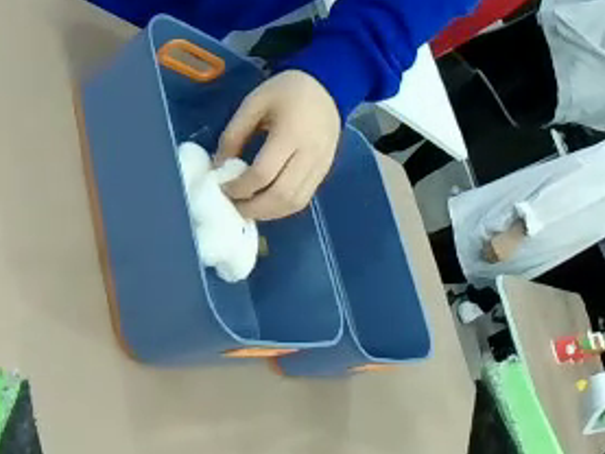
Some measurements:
I want the one farther from the camera, the spot at pixel [105, 18] or the spot at pixel [149, 295]. The spot at pixel [105, 18]
I want the one farther from the camera, the spot at pixel [217, 234] or the spot at pixel [376, 396]. The spot at pixel [376, 396]
The spot at pixel [149, 145] is how far from the camera, in centimeters? 59.9 cm
Tell me how far into the scene the spot at pixel [149, 376] sits, measured from the camera. Use centimeters. 59.9 cm
Find the depth of the spot at pixel [134, 230]. Use centimeters. 59.7 cm
What is the Euclidean distance between the spot at pixel [217, 234] and the spot at pixel [149, 376], in centimeters? 12.8 cm
